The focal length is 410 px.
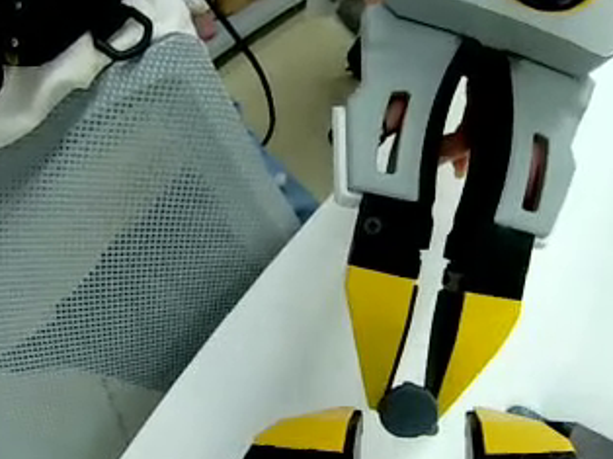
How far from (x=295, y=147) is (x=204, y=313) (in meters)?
1.071

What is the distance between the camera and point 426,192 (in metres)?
0.124

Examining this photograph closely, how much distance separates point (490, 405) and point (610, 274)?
144 mm

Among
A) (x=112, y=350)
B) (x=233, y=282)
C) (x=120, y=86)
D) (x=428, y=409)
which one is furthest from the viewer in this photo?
(x=233, y=282)

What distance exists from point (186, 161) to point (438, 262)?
0.597ft

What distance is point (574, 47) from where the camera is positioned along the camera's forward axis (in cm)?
9.7

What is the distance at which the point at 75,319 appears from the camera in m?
0.243

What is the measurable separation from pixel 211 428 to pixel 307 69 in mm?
1459

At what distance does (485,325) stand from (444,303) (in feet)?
0.056

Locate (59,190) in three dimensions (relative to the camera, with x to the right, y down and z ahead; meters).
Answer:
(-0.144, -0.020, 0.207)

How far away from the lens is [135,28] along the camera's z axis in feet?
0.661

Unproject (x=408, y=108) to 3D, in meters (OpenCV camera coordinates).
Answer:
(0.031, -0.038, 0.122)

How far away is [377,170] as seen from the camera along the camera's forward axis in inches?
4.84

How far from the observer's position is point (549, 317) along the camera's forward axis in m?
0.248

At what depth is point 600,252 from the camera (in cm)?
26.5

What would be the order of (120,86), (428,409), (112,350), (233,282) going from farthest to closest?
1. (233,282)
2. (112,350)
3. (120,86)
4. (428,409)

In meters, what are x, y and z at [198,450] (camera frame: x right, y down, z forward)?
(-0.077, 0.140, 0.235)

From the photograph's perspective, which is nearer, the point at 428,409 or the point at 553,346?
the point at 428,409

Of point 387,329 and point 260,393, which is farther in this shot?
point 260,393

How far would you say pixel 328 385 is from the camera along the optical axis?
9.72 inches

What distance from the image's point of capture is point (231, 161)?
0.264 metres

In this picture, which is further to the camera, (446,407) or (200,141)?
(200,141)

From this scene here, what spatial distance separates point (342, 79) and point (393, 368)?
1.463 metres
